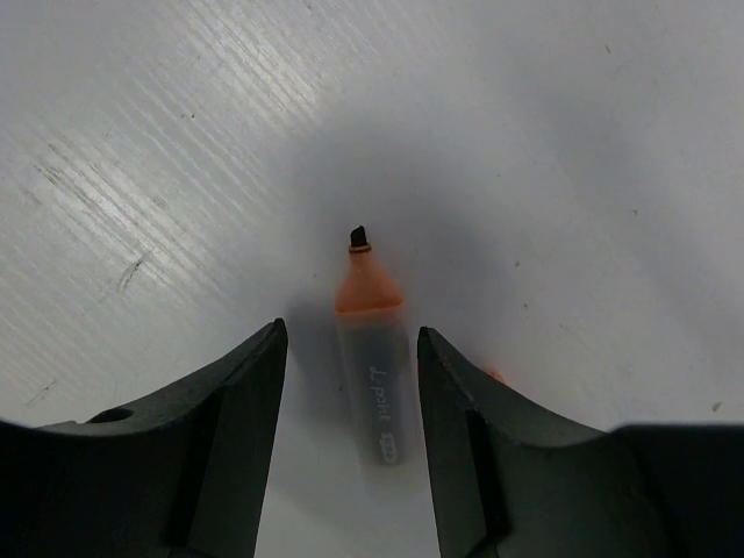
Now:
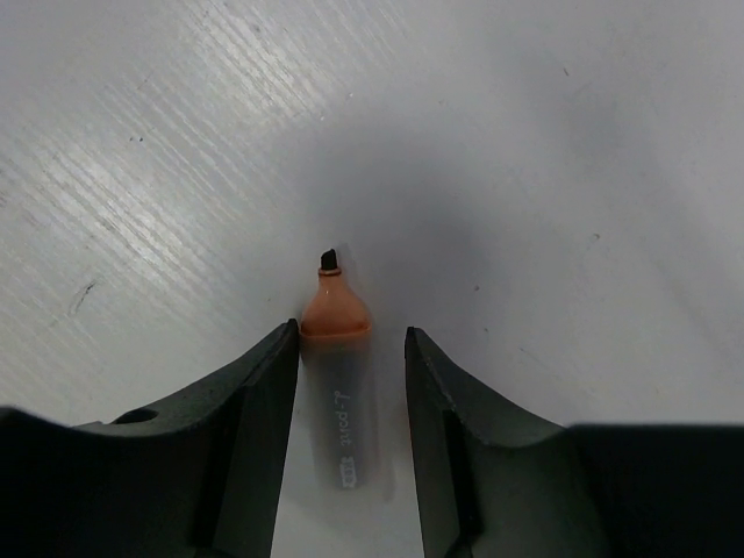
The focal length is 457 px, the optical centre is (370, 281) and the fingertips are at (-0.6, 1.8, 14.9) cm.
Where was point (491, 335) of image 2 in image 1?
[530, 311]
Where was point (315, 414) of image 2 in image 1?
[352, 388]
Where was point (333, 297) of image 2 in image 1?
[364, 273]
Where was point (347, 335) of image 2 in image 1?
[379, 310]
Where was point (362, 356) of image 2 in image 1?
[395, 332]
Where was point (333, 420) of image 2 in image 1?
[369, 395]
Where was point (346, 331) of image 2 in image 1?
[378, 307]
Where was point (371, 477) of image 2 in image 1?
[413, 453]
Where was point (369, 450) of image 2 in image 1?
[409, 426]
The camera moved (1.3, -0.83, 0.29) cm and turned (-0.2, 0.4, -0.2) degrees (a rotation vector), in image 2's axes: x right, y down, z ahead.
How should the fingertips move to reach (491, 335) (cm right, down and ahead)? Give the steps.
Same point in image 1: (530, 311)
Lens distortion: small
Corrected for the turn = (530, 311) rotated by (0.2, -0.4, 0.2) degrees = (526, 310)
Shift in x = 526 - 491 = 35 px
Pixels from centre = 526 - 370 = 156 px
Depth = (focal length * move right - pixels from centre * move ahead) / shift = (457 * 1.3 - 156 * 0.29) / 35 = (594.1 - 45.24) / 35 = 548.86 / 35 = 15.7 cm
Right of the camera = (x - centre x) * depth / focal length = (491 - 370) * 15.7 / 457 = 4.2 cm
Down from the camera = (y - centre y) * depth / focal length = (335 - 281) * 15.7 / 457 = 1.9 cm
Offset = (right, down, depth) - fingertips = (4.2, 1.9, 15.7) - (-0.6, 1.8, 14.9) = (4.8, 0.1, 0.8) cm
Would the fingertips close on that exact spot? maybe
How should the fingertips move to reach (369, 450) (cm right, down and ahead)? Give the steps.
Same point in image 1: (409, 426)
Lens distortion: small
Corrected for the turn = (409, 426) rotated by (0.2, -0.4, 0.2) degrees = (405, 424)
Shift in x = 405 - 369 = 36 px
Pixels from centre = 405 - 370 = 35 px
Depth = (focal length * move right - pixels from centre * move ahead) / shift = (457 * 1.3 - 35 * 0.29) / 36 = (594.1 - 10.15) / 36 = 583.95 / 36 = 16.2 cm
Right of the camera = (x - centre x) * depth / focal length = (369 - 370) * 16.2 / 457 = 0.0 cm
Down from the camera = (y - centre y) * depth / focal length = (450 - 281) * 16.2 / 457 = 6.0 cm
Offset = (right, down, depth) - fingertips = (0.0, 6.0, 16.2) - (-0.6, 1.8, 14.9) = (0.6, 4.2, 1.3) cm
Would the fingertips close on that exact spot? no
